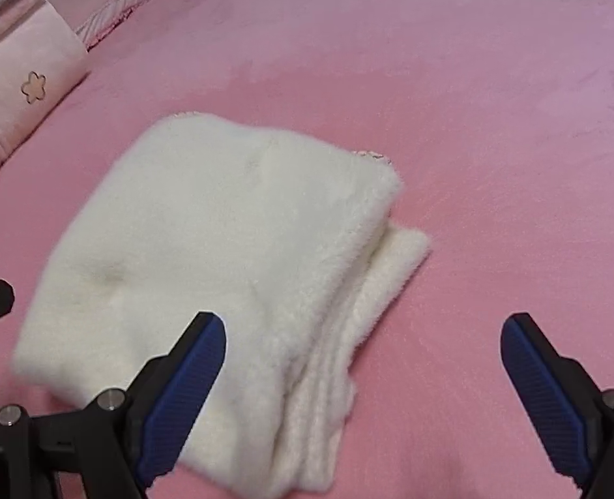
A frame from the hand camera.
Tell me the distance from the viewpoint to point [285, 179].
Maybe 31.8 cm.

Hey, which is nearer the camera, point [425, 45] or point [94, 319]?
It looks like point [94, 319] is nearer.

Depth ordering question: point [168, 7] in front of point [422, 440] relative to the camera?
No

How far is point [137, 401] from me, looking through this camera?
Estimated at 8.5 cm.

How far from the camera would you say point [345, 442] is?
Point [345, 442] sits about 23.5 cm away.

